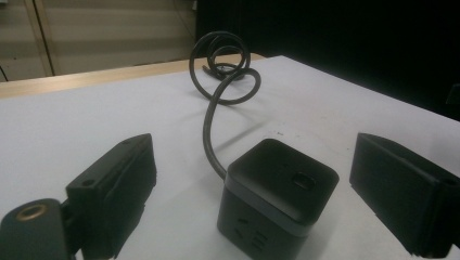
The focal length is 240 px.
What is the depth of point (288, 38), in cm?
96.7
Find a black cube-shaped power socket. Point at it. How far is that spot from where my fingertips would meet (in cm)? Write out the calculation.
Where the fingertips would meet: at (250, 145), depth ≈ 11.4 cm
Black cube-shaped power socket: at (280, 183), depth ≈ 14.2 cm
Ahead = object depth − fingertip depth = 14.2 − 11.4 = 2.8 cm
Right of the fingertips ≈ 2.1 cm
Down from the fingertips ≈ 2.5 cm
Straight-line distance = √(ahead² + right² + down²) = √(2.8² + 2.1² + 2.5²) = 4.3 cm
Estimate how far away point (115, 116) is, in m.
0.273
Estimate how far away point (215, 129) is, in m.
0.284
